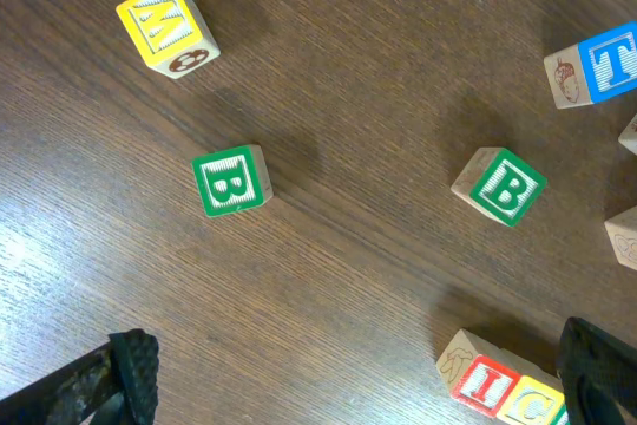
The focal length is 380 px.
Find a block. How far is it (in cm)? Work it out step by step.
Position in the image: (598, 69)
Endpoints: (587, 40), (610, 97)
Span in the image = √((610 − 587)² + (97 − 40)²) = 61 px
Real span ≈ 3.0 cm
Depth = focal length × real span ÷ span in the image = 380 × 3.0 ÷ 61 = 18.7 cm
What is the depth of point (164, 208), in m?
0.220
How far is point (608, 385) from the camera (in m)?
0.070
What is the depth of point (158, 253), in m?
0.224
